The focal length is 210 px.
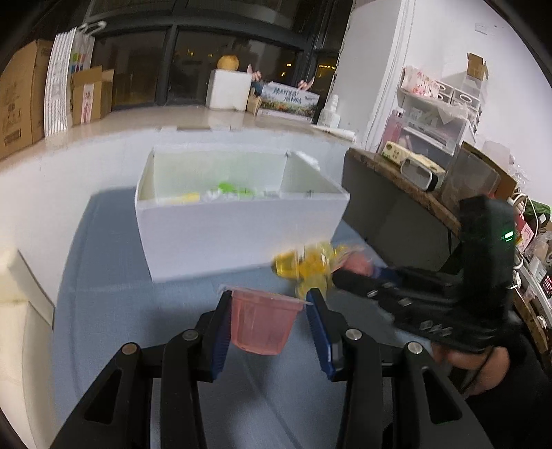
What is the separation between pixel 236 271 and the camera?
0.301 metres

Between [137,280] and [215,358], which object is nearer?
[215,358]

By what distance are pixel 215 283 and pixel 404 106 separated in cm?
101.1

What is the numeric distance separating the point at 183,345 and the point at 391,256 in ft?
4.819

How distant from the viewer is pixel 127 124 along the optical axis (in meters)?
0.418

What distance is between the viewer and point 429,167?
21.39 inches

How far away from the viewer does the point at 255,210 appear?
0.243 meters

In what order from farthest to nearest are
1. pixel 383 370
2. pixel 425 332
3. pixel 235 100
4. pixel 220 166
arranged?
pixel 235 100, pixel 220 166, pixel 425 332, pixel 383 370

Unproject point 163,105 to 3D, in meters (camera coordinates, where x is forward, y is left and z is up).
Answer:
(0.738, 0.497, 0.611)

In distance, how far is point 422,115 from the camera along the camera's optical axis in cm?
63.3

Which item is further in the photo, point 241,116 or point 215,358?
point 241,116

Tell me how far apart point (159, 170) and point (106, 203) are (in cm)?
15.7

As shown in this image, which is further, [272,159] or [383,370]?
[272,159]

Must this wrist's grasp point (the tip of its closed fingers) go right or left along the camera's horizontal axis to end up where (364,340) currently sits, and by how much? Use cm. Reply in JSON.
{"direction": "right", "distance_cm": 3.5}

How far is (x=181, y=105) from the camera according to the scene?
756mm

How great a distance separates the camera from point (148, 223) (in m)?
0.195

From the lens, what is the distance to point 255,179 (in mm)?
440

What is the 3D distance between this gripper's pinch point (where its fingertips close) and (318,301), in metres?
0.037

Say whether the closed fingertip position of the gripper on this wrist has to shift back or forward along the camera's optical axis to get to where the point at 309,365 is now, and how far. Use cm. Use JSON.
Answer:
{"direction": "forward", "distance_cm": 8.1}

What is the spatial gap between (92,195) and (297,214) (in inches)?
18.56

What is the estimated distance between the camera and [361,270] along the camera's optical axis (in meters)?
0.188

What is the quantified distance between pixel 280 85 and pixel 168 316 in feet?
2.956

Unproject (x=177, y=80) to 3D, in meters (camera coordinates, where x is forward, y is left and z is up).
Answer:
(0.707, 0.436, 0.732)

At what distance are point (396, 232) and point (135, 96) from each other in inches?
65.01

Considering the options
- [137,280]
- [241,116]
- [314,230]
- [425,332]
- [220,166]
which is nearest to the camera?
[425,332]

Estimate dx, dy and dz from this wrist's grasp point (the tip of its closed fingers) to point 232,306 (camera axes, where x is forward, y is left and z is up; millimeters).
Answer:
(-28, 20, 1)

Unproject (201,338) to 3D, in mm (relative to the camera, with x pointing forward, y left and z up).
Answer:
(72, 27, -38)
